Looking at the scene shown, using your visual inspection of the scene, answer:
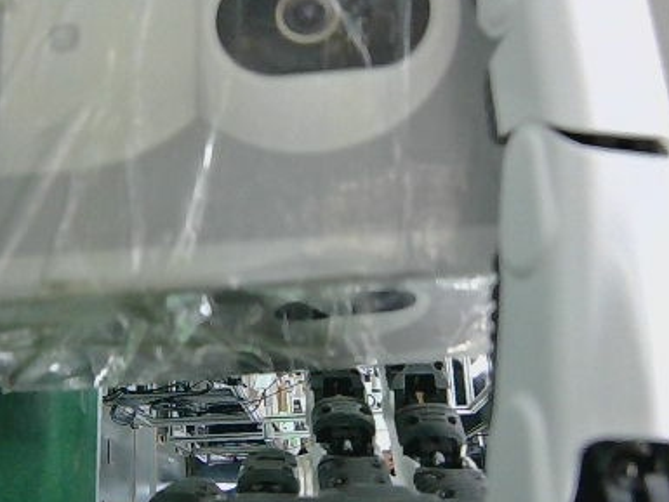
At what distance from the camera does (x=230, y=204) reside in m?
0.105

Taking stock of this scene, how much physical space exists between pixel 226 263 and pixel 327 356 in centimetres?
6.3

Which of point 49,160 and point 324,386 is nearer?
point 49,160

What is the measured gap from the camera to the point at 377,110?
0.107 m

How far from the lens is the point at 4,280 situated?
10.2 centimetres

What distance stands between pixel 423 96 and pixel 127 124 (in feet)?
0.130

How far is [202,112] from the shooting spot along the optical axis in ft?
0.355

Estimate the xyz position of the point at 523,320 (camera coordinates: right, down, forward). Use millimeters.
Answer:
(19, 7, 84)

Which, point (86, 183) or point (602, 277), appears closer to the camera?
point (602, 277)

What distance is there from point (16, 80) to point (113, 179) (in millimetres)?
21

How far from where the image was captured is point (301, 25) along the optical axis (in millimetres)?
112

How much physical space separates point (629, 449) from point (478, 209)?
0.036 m

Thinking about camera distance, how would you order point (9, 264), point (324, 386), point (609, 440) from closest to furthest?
point (609, 440) → point (9, 264) → point (324, 386)

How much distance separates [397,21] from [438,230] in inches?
1.16

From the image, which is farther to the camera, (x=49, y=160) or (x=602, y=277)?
(x=49, y=160)

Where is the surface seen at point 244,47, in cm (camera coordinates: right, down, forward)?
(-1.2, -2.8, 11.1)

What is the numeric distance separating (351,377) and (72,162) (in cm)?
14.2

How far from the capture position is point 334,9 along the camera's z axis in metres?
0.112

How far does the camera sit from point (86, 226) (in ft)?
0.341

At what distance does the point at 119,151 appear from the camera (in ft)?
0.350

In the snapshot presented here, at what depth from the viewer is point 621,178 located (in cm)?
8.3

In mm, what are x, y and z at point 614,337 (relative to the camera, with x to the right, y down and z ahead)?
(26, 8, 79)

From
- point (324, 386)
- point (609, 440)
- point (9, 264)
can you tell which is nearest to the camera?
point (609, 440)
